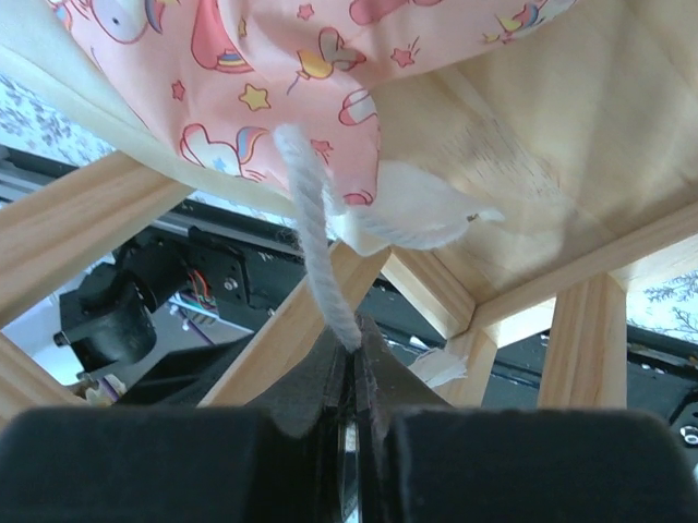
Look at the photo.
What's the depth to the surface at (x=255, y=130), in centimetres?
Around 16.9 centimetres
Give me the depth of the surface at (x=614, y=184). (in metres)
Around 0.207 metres
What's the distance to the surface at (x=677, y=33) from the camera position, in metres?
Around 0.168 metres
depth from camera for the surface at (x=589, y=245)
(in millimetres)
Around 227 millimetres
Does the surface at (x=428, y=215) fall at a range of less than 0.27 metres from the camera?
Yes
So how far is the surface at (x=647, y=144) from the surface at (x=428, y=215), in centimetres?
Around 9.5 centimetres
